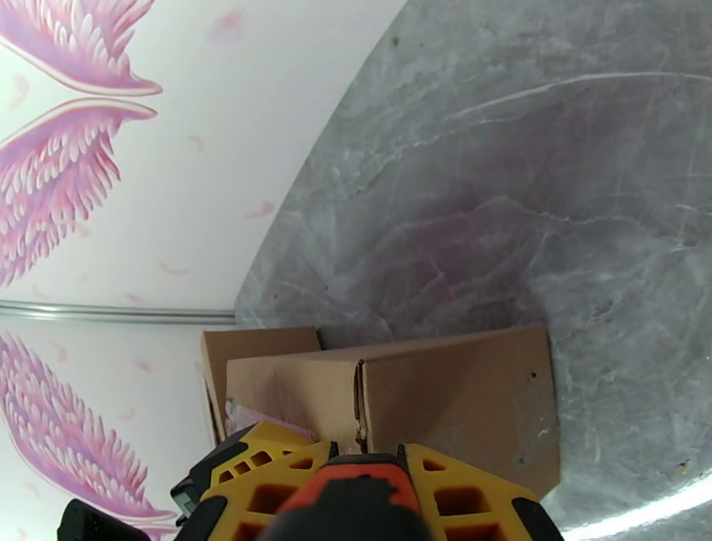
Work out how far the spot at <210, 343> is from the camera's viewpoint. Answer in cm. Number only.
43.9
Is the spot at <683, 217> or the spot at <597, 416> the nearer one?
spot at <683, 217>
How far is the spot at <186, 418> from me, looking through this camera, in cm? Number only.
77.1
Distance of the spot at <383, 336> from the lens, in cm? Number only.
41.1
